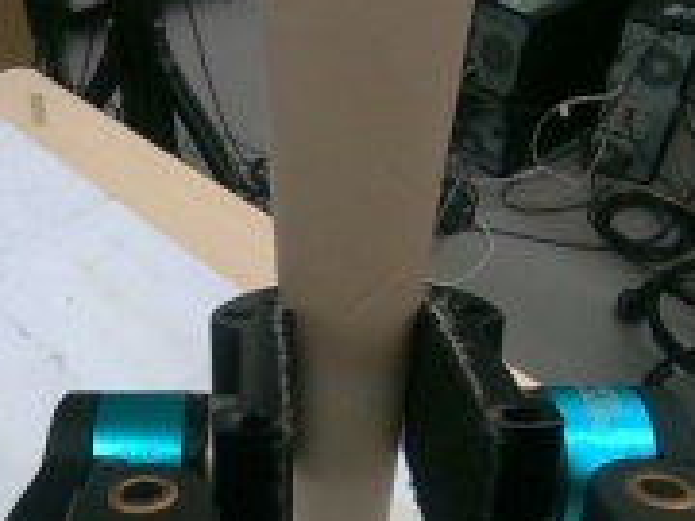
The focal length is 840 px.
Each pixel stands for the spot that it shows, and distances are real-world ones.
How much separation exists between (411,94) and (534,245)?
1690 mm

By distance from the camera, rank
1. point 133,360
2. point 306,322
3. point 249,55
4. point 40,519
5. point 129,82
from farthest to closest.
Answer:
point 249,55 > point 129,82 > point 133,360 > point 306,322 > point 40,519

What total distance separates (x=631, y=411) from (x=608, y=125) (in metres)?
1.840

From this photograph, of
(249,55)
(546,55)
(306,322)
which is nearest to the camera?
(306,322)

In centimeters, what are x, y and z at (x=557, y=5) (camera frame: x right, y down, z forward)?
(40.0, -48.8, 171.3)

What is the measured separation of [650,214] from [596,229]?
0.137 m

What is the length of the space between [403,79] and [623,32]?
1785 millimetres

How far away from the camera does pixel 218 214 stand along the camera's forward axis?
65.7 centimetres

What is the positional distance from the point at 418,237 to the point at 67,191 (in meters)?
0.620

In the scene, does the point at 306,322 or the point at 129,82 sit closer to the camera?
the point at 306,322

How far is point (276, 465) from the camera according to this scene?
7.5 centimetres

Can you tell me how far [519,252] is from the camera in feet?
5.626

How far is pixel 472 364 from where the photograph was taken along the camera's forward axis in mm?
87

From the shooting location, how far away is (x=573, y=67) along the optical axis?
183.4cm

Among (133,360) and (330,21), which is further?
(133,360)

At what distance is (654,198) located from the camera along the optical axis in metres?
1.781

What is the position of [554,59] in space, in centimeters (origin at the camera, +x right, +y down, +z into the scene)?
(40.9, -40.0, 177.7)

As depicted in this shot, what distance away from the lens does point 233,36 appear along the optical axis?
2476 mm

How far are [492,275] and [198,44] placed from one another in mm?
1085

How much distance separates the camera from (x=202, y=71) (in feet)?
7.621

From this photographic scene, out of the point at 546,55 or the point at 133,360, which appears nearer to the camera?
the point at 133,360

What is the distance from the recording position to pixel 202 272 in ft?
1.926

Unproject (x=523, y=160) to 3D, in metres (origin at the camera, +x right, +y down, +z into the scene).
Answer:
(0.375, -0.214, 1.897)
